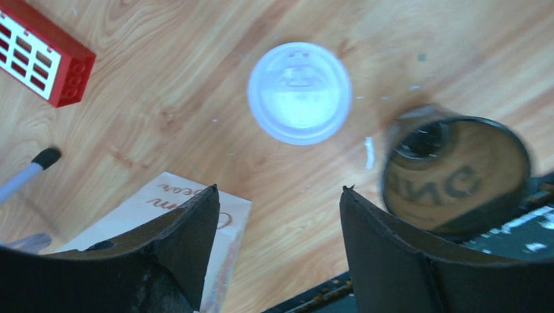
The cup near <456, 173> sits 0.227 m from the camera.
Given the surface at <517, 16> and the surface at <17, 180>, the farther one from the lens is the surface at <17, 180>.
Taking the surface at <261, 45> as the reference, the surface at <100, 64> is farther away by 0.041 m.
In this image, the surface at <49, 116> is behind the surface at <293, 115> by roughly 0.066 m.
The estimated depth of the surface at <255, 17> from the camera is 0.249 m.
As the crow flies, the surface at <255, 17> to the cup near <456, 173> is 0.215 m.
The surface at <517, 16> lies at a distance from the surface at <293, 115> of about 0.191 m.
